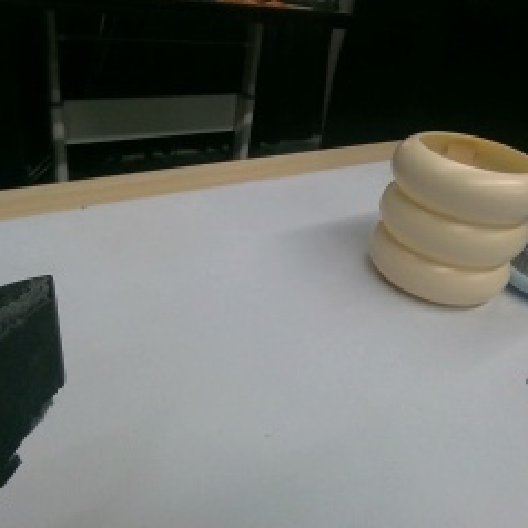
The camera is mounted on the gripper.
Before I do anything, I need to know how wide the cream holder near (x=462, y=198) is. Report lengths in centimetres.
9.6 centimetres.
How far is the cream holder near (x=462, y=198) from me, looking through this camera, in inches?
11.6 inches.
